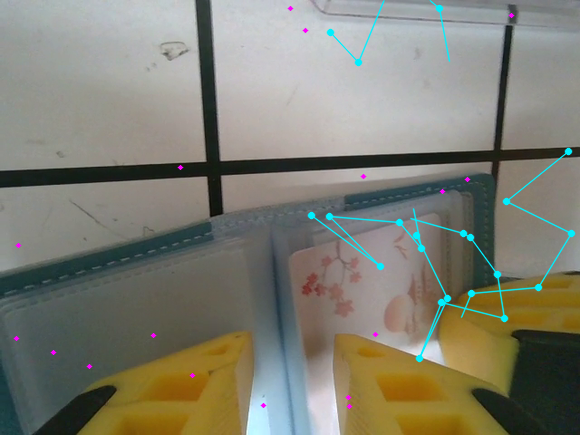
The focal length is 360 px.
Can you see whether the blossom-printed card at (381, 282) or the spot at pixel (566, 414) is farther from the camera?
the blossom-printed card at (381, 282)
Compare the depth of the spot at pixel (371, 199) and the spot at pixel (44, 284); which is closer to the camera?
the spot at pixel (44, 284)
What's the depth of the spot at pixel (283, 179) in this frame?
4.1in
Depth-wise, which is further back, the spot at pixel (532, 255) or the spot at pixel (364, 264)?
the spot at pixel (532, 255)
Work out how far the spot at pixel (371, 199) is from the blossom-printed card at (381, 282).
1.0in
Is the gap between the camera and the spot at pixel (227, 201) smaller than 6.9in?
yes
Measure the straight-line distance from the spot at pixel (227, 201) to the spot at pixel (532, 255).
4.9in
